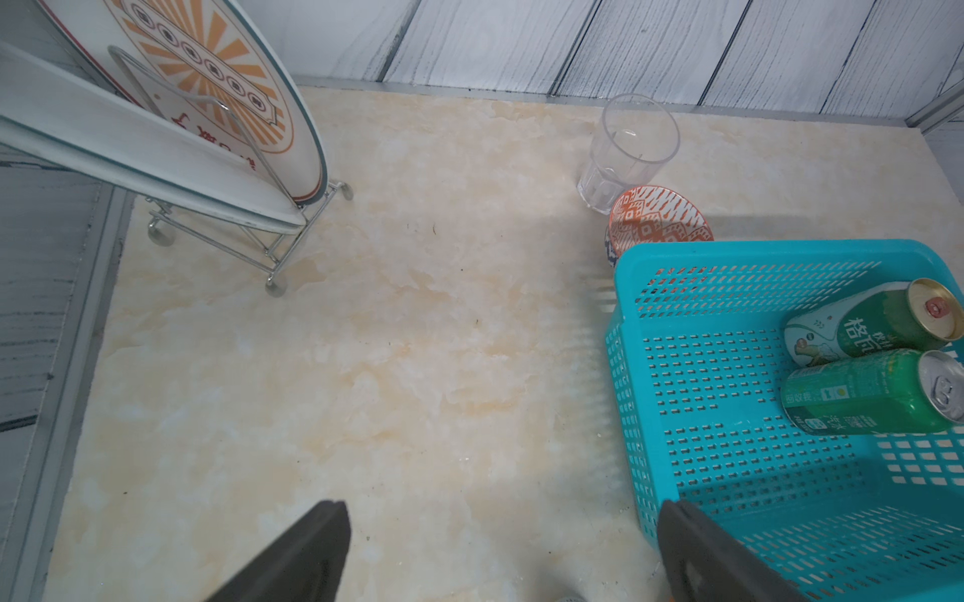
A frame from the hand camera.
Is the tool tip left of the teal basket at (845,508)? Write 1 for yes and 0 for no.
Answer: 1
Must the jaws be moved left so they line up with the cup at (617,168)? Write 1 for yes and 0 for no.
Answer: 0
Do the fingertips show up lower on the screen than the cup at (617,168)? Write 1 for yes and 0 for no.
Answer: 1.
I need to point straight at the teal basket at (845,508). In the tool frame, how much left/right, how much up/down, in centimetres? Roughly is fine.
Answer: It's 35 centimetres right and 22 centimetres down in the gripper's frame.
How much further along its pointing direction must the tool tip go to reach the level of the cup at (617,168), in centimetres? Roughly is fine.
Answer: That'd be 30 centimetres.
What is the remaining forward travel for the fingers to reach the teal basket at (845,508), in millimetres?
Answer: 151 millimetres forward.
